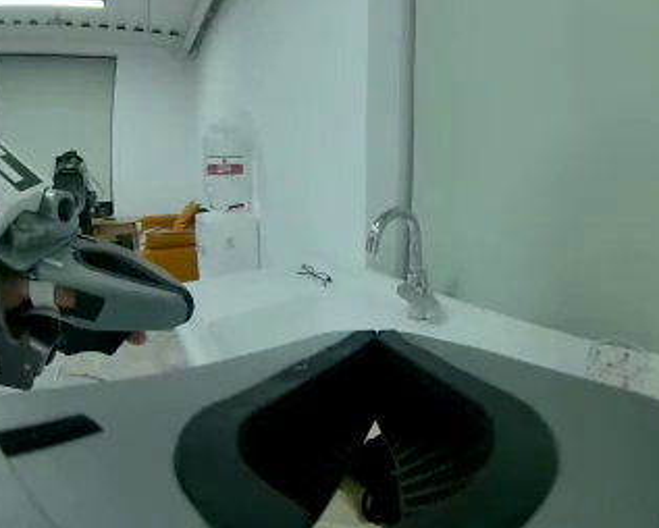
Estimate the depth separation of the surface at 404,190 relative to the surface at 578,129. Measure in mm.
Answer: 456
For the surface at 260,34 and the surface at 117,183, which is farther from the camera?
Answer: surface at 117,183
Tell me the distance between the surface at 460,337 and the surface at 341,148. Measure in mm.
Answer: 638
